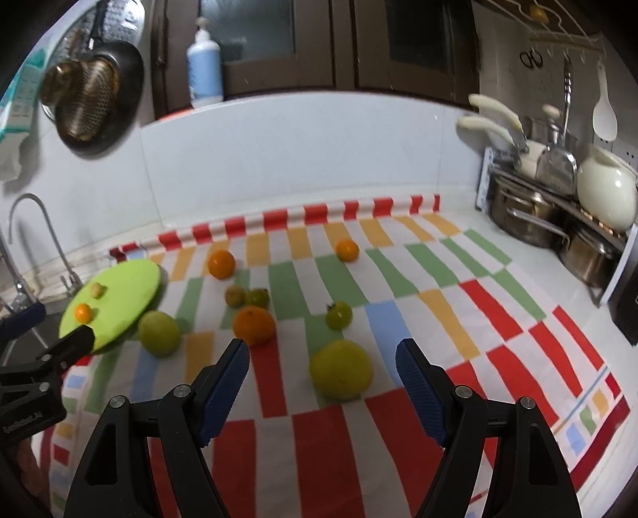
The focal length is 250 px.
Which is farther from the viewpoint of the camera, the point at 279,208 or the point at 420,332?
the point at 279,208

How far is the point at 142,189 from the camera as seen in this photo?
350 millimetres

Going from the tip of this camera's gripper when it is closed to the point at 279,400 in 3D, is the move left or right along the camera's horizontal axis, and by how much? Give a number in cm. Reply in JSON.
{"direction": "left", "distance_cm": 3.9}

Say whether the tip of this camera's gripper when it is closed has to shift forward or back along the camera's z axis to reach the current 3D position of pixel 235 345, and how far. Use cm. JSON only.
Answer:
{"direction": "back", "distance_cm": 2.6}

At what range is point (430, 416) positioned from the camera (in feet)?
0.23

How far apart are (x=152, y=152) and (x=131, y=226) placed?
16.0 centimetres

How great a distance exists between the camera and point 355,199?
0.45m

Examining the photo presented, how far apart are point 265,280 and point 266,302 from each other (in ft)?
0.20

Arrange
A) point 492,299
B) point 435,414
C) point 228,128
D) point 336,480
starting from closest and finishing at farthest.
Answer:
point 435,414
point 336,480
point 492,299
point 228,128

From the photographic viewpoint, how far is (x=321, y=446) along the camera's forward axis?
6.16 inches

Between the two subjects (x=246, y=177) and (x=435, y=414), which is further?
(x=246, y=177)

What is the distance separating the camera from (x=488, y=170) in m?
0.44

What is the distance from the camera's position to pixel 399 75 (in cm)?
38.2

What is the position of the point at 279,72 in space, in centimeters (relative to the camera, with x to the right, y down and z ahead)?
(-8.2, -38.6, 34.7)

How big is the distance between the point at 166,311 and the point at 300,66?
48.7 cm

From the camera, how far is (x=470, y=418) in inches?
2.17

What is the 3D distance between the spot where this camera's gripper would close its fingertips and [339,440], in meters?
0.10

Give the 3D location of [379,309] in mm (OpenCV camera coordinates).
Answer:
(65, 40, 275)

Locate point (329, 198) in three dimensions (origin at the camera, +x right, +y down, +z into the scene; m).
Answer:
(0.012, -0.144, 0.451)

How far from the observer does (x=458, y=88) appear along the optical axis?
408 mm

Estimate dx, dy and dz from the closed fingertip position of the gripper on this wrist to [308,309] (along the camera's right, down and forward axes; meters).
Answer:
(-0.017, 0.004, 0.152)

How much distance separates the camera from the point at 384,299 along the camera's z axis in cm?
28.9

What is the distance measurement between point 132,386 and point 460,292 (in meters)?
0.41

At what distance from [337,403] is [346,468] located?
2.33 inches

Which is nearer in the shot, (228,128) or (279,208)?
(228,128)

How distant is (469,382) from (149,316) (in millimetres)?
332

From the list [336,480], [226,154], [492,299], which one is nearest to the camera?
[336,480]
